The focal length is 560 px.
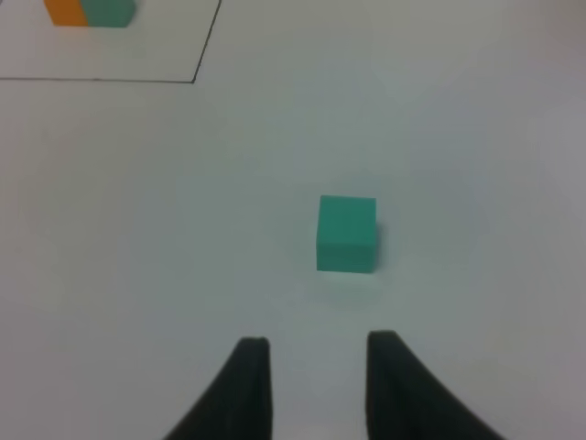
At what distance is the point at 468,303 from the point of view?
0.382m

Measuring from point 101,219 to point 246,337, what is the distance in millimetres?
158

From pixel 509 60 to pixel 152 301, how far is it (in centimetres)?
39.7

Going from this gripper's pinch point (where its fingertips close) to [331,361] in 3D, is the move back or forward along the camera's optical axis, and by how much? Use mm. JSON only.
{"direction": "forward", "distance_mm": 240}

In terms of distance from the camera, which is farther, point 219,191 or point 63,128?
point 63,128

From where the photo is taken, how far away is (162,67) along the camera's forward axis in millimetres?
552

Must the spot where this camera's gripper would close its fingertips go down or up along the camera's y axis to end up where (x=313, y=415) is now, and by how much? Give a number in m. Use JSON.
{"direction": "down", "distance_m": 0.088}

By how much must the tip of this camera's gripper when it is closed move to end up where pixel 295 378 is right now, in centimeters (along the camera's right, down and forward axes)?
(-0.2, 7.0, 23.4)

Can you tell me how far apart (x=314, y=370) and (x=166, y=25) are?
0.412 meters

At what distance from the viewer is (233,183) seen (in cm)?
45.6

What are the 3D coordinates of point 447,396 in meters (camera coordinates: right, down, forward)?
(0.024, 0.027, 0.088)

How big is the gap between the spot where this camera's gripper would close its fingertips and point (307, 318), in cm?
26.2

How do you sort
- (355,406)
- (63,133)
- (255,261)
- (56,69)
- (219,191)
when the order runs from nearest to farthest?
(355,406) → (255,261) → (219,191) → (63,133) → (56,69)

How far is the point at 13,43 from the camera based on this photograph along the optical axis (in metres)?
0.584

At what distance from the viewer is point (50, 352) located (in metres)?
0.371

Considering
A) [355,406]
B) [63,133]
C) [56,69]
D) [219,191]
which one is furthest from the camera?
[56,69]

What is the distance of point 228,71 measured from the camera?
1.788 ft

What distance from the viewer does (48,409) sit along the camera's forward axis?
34.8 cm

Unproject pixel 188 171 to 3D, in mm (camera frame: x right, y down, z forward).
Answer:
(-89, -41, 466)

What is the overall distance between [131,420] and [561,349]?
0.897ft

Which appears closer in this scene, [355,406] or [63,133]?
[355,406]

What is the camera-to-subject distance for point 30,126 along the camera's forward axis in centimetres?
50.6

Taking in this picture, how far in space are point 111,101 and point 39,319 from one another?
22.5 centimetres

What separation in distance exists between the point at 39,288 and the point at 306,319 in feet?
0.630

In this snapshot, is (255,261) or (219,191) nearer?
(255,261)

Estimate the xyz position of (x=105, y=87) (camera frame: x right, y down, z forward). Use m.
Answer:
(-0.180, -0.127, 0.535)

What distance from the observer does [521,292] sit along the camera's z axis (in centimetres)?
38.6
